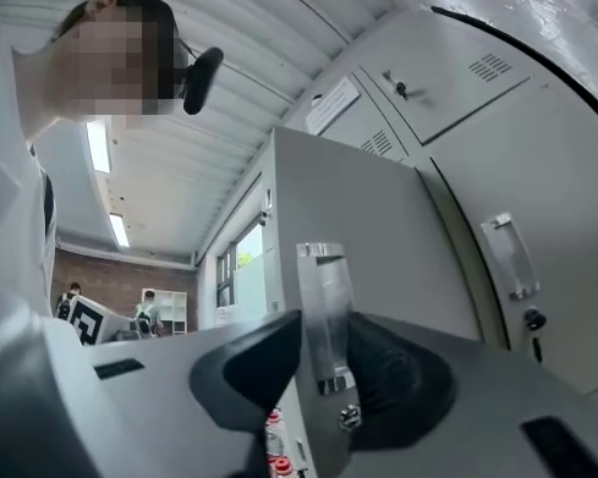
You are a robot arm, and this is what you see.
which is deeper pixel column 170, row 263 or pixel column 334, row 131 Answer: Pixel column 170, row 263.
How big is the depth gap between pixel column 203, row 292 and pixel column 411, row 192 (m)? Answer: 3.39 metres.
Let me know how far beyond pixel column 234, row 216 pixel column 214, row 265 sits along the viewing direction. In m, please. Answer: 1.21 metres.
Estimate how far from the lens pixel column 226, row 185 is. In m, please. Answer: 2.40 metres.
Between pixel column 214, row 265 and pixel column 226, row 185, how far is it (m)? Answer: 2.11 metres.
